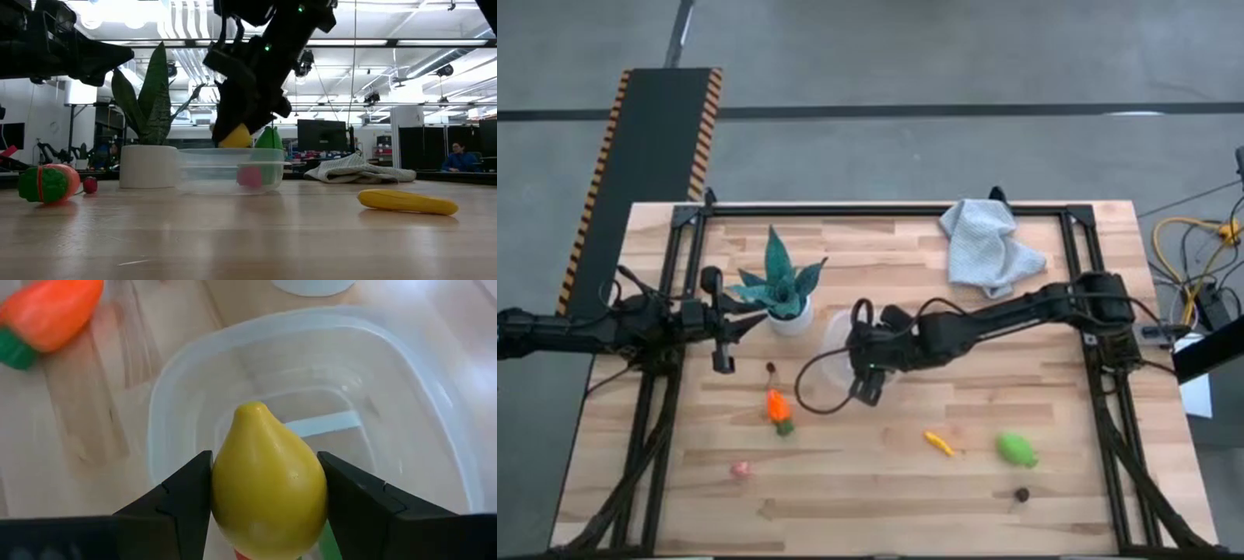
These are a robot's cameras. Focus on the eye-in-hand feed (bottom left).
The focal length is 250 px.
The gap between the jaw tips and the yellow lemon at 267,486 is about 3.1 centimeters.
